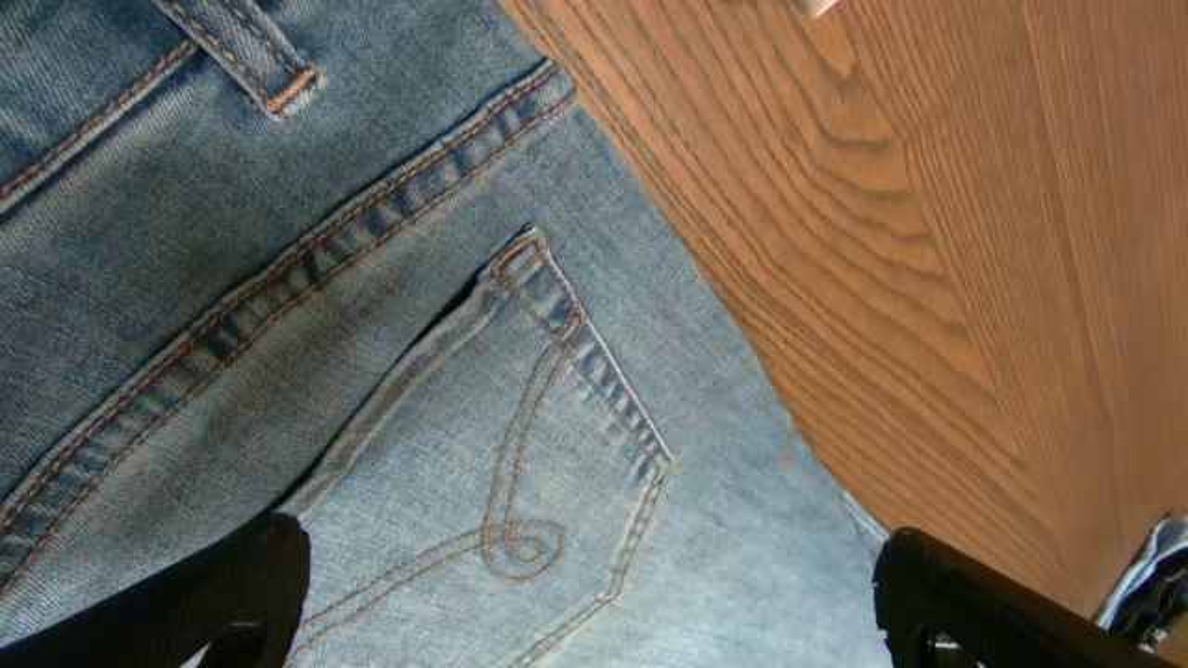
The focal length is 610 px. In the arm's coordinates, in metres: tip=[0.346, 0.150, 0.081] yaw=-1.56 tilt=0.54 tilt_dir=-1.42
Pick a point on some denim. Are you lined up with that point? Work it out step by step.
Denim: at (364, 321)
Spot straight below the gripper: (424, 349)
Error right in the picture ≈ -0.015 m
Error up in the picture ≈ 0.011 m
Picture right, in the arm's axes = (cos(yaw), sin(yaw)) = (cos(-1.56), sin(-1.56)) = (0.011, -1.000)
Picture up, in the arm's axes = (-sin(yaw), cos(yaw)) = (1.000, 0.011)
Move = error right · picture right + error up · picture up = -0.015 · (0.011, -1.000) + 0.011 · (1.000, 0.011) = (0.011, 0.015) m
Target = tip + move = (0.346, 0.150) + (0.011, 0.015) = (0.357, 0.165) m
Distance to move = √(0.011² + 0.015²) = 0.019 m
Lined up (within 0.02 m)? 0.019 < 0.02, so yes
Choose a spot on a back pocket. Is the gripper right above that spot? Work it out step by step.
Back pocket: at (472, 501)
Spot straight below the gripper: (424, 349)
Error right in the picture ≈ 0.010 m
Error up in the picture ≈ -0.056 m
Picture right, in the arm's axes = (cos(yaw), sin(yaw)) = (cos(-1.56), sin(-1.56)) = (0.011, -1.000)
Picture up, in the arm's axes = (-sin(yaw), cos(yaw)) = (1.000, 0.011)
Move = error right · picture right + error up · picture up = 0.010 · (0.011, -1.000) + (-0.056) · (1.000, 0.011) = (-0.056, -0.011) m
Target = tip + move = (0.346, 0.150) + (-0.056, -0.011) = (0.290, 0.139) m
Distance to move = √((-0.056)² + (-0.011)²) = 0.057 m
Lined up (within 0.02 m)? 0.057 ≥ 0.02, so no
